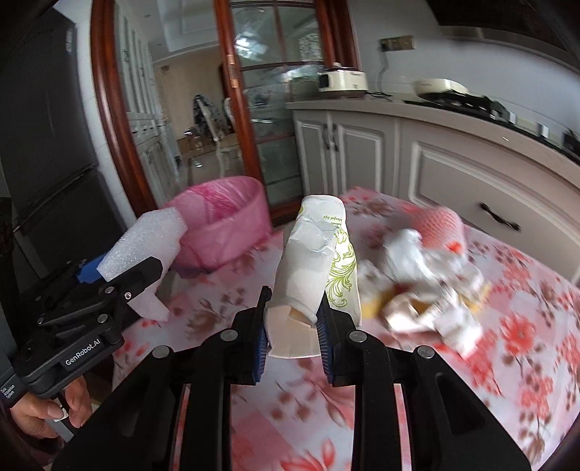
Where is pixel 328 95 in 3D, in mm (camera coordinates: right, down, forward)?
(203, -803, 1054)

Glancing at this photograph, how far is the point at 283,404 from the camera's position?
0.576 ft

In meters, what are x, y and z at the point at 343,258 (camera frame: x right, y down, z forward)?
(0.031, 0.012, 0.132)

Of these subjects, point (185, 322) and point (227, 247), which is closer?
point (185, 322)

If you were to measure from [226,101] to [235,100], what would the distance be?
8.159ft

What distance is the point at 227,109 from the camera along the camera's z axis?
2.959 meters

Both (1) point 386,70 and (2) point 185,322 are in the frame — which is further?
(1) point 386,70

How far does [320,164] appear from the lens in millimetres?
1106

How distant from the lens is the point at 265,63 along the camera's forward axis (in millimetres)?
1059

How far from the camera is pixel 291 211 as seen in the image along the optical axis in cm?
160.8

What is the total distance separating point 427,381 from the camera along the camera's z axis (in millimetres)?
51

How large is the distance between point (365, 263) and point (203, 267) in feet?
0.865

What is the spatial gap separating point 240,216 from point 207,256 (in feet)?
0.285

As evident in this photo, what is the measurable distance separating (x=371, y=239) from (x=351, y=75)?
107.4 cm

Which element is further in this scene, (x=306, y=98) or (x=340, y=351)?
(x=306, y=98)

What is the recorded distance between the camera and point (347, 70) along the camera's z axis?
3.037 feet

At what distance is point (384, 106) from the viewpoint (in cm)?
54.6
